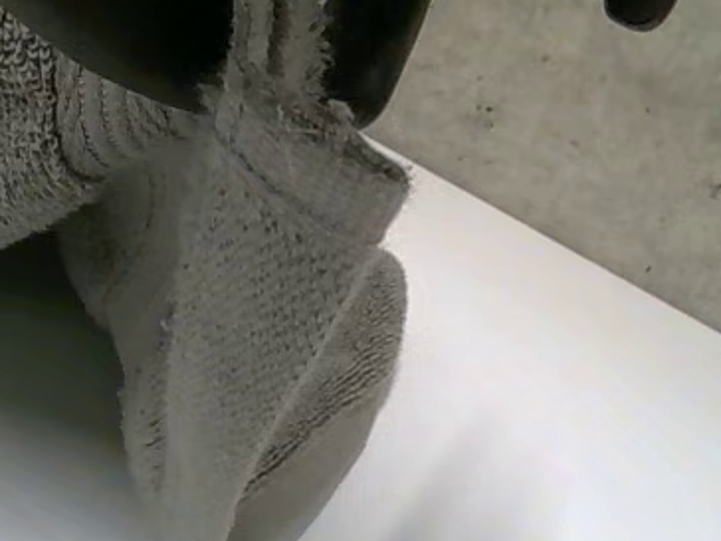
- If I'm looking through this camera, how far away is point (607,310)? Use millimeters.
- ~621 mm
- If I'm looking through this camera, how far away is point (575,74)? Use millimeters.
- ~662 mm
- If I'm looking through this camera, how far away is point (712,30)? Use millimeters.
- ~610 mm
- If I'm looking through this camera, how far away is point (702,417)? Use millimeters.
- ~536 mm
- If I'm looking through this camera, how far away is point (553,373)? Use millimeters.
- ~516 mm
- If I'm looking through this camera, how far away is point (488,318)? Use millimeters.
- ~543 mm
